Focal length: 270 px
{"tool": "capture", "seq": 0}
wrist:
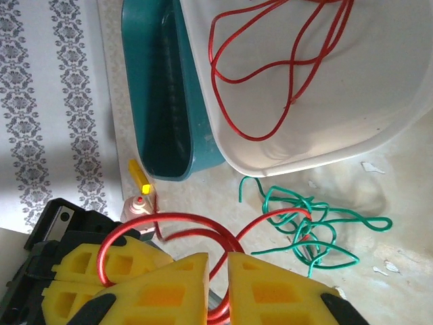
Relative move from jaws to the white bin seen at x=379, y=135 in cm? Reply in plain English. The move is 7.4 cm right, 3.2 cm up and 4.6 cm forward.
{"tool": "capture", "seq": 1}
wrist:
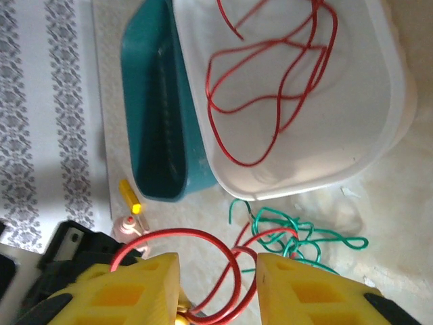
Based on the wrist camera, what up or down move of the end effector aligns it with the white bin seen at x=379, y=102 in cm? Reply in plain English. Estimate: 3.2 cm up.
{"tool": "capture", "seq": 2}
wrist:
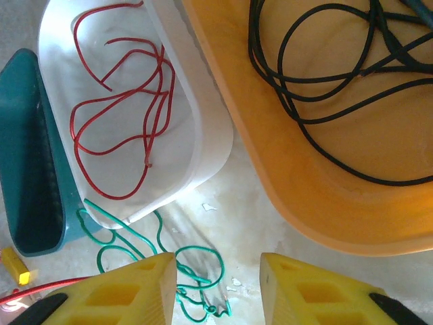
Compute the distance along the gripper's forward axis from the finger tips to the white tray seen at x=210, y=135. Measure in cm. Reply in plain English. 10.0 cm forward.
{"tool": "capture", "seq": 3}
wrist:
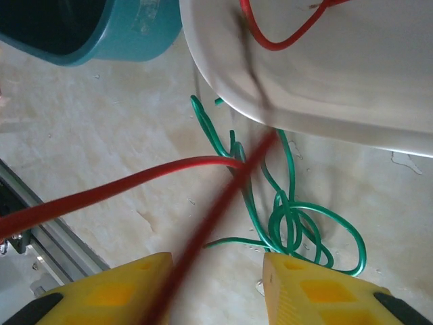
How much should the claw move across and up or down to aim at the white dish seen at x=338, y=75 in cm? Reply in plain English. 6.0 cm right and 5.6 cm up in the end effector's frame.
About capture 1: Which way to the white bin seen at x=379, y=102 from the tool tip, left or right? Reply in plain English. Right for the white bin seen at x=379, y=102.
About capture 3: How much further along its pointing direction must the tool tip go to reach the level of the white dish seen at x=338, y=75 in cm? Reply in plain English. 6.7 cm in the pointing direction.
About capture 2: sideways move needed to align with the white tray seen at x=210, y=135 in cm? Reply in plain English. 0.5 cm left, more or less.
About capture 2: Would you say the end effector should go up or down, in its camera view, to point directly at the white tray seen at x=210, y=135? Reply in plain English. In the picture, up.
